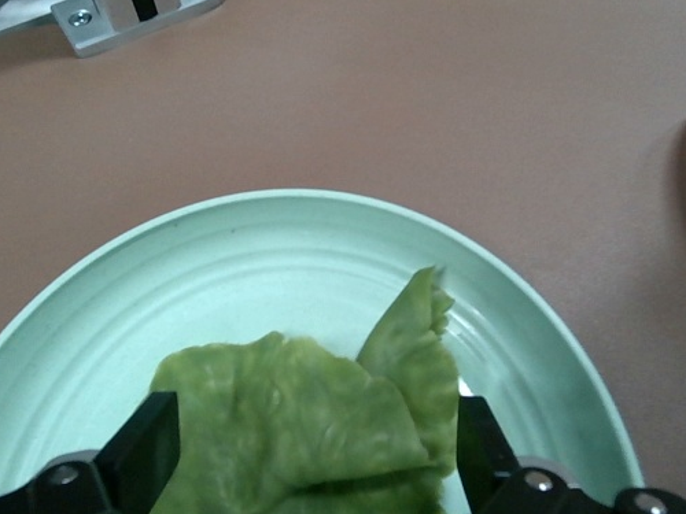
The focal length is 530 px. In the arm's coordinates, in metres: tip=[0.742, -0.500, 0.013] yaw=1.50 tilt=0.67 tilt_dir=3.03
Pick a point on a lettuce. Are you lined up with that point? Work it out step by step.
Lettuce: pixel (306, 437)
Going straight down, the gripper lands at: (318, 426)
Offset right in the image ~ -0.003 m
Offset up in the image ~ -0.005 m
Image right, in the arm's axes = (cos(yaw), sin(yaw)) = (cos(1.50), sin(1.50)) = (0.071, 0.997)
Image up, in the arm's axes = (-sin(yaw), cos(yaw)) = (-0.997, 0.071)
Move = offset right * image right + offset up * image up = -0.003 * (0.071, 0.997) + (-0.005) * (-0.997, 0.071) = (0.005, -0.003) m
New position = tip + move = (0.742, -0.500) + (0.005, -0.003) = (0.747, -0.503) m
Length of the move = sqrt(0.005**2 + (-0.003)**2) = 0.006 m
Lined up (within 0.02 m)? 0.006 < 0.02, so yes
